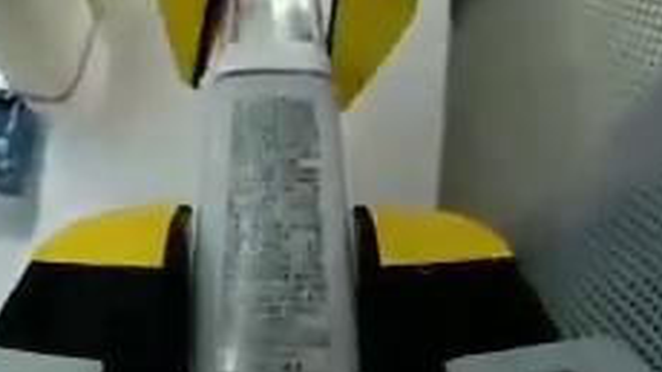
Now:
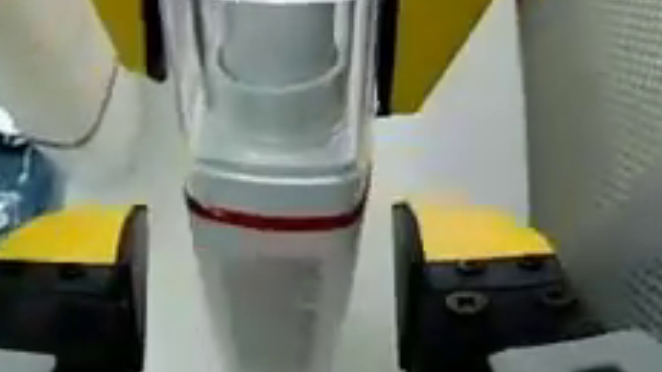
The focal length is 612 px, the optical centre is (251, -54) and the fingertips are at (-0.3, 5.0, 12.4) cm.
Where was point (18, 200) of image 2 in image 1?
[6, 145]
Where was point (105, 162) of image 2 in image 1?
[80, 115]
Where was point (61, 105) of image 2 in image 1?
[47, 67]
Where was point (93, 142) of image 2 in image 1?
[71, 98]
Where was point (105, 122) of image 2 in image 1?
[81, 82]
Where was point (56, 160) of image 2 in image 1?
[39, 111]
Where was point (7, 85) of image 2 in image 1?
[2, 50]
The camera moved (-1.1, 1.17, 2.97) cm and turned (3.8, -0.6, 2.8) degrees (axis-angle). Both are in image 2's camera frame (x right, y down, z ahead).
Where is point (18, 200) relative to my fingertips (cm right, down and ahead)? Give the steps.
In image 1: (6, 145)
Lens distortion: too large to triangulate
Depth ≈ 18.0 cm
Right of the camera ≈ -7.7 cm
Down from the camera ≈ 8.4 cm
From the fingertips = (right, down, depth) − fingertips = (-7.7, 8.4, 18.0) − (-0.3, 5.0, 12.4) = (-7.4, 3.4, 5.6) cm
Between the fingers? no
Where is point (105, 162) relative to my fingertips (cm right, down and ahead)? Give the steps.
In image 1: (80, 115)
Lens distortion: too large to triangulate
Depth ≈ 18.1 cm
Right of the camera ≈ -4.6 cm
Down from the camera ≈ 6.8 cm
From the fingertips = (right, down, depth) − fingertips = (-4.6, 6.8, 18.1) − (-0.3, 5.0, 12.4) = (-4.3, 1.8, 5.7) cm
Between the fingers? no
